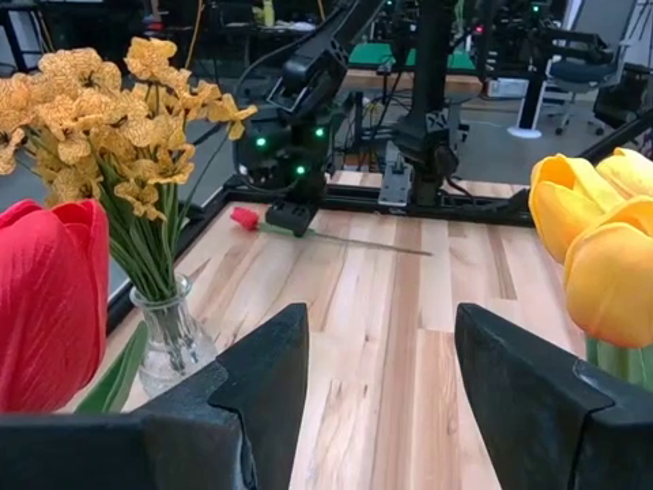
Q1. In standard pixel coordinates, does the green-stemmed orange tulip seen at x=631, y=264 have a smaller x-coordinate than the red tulip seen at x=8, y=339?
A1. no

Q2. Which half of the photo could be discarded by mistake without losing the green-stemmed orange tulip seen at x=631, y=264, right or left?
A2. left

